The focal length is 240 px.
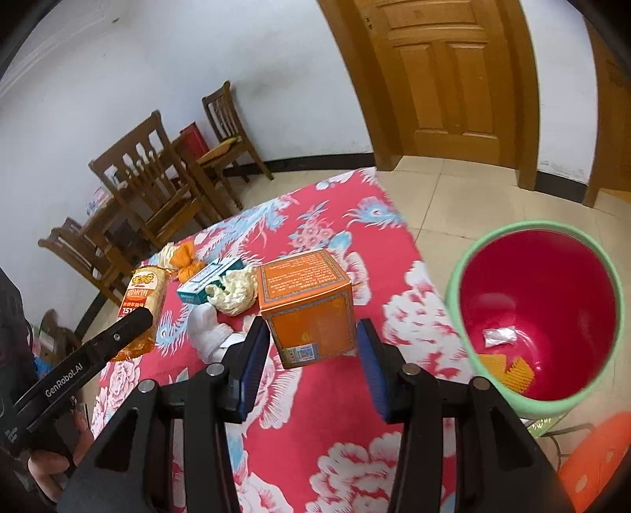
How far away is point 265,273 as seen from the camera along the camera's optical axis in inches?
5.10

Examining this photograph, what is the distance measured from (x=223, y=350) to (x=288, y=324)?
0.476 ft

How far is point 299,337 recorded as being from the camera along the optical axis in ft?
0.387

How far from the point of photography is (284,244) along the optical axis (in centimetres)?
33.9

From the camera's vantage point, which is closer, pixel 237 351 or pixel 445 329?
pixel 237 351

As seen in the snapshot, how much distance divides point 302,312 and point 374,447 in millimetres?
128

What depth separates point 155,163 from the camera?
2.999ft

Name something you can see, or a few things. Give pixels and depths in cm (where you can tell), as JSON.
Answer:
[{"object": "crumpled cream paper", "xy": [234, 291], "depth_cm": 26.3}, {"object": "cracker packet", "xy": [142, 300], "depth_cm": 16.9}, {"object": "teal medicine box", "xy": [206, 280], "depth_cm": 27.8}, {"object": "orange carton box", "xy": [307, 304], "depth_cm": 11.0}, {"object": "white wad", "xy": [206, 331], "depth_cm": 22.6}, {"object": "orange stool", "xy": [591, 465]}]

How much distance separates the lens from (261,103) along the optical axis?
1.468 metres

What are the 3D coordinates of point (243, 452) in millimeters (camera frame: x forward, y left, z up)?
(161, 63, -172)

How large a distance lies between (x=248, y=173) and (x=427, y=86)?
1.735 meters

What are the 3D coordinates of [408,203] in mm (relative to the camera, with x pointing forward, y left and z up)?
(1148, -483, 293)

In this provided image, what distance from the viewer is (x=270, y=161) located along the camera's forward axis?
6.298 ft

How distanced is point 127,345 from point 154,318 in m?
0.035

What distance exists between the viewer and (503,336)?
334 millimetres

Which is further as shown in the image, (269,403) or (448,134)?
(448,134)

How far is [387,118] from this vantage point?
4.025ft
